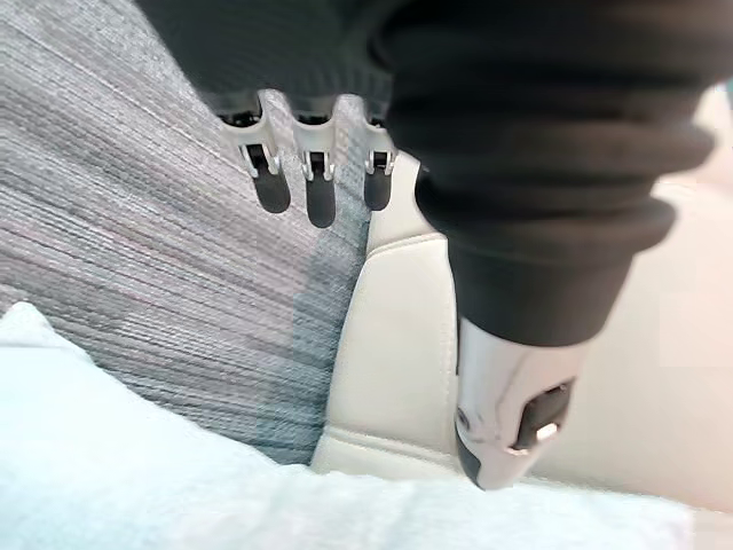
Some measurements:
**Question:** depth of the cushion located at (136, 480) relative to the spot at pixel (237, 105), how much more
A: 6.6 cm
B: 3.4 cm
**Answer:** B

**Question:** which is nearer, the spot at pixel (507, 31) or the spot at pixel (191, 55)
A: the spot at pixel (507, 31)
B: the spot at pixel (191, 55)
**Answer:** A

**Question:** closer to camera: the spot at pixel (329, 361) or the spot at pixel (497, 455)?
A: the spot at pixel (497, 455)
B: the spot at pixel (329, 361)
**Answer:** A

**Question:** So how far away from us is the spot at pixel (192, 497) in this picture?
A: 62.3 cm
B: 131.1 cm
C: 14.0 cm
D: 29.6 cm
**Answer:** C

**Question:** Let me know the depth of the spot at pixel (522, 147).
A: 4.9 cm
B: 2.3 cm
**Answer:** A

